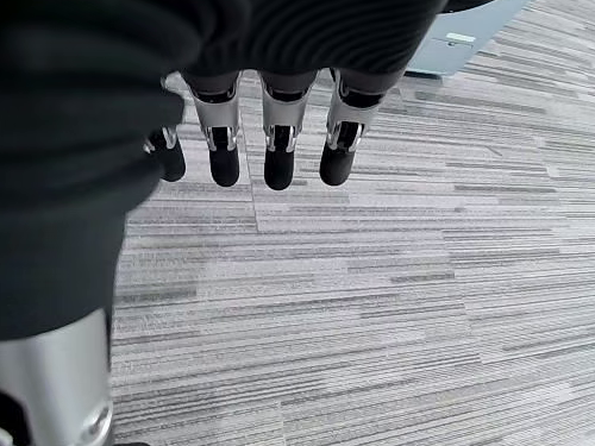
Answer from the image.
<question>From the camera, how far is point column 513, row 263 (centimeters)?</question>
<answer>It's about 98.0 centimeters away.</answer>
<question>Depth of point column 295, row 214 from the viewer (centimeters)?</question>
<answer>It's about 75.8 centimeters away.</answer>
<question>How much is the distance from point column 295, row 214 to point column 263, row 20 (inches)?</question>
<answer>27.2 inches or so.</answer>
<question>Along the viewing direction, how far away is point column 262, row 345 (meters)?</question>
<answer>0.623 meters from the camera.</answer>
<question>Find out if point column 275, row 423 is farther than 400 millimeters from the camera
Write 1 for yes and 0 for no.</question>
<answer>1</answer>
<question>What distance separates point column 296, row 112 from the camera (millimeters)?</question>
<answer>Depth: 162 millimeters.</answer>
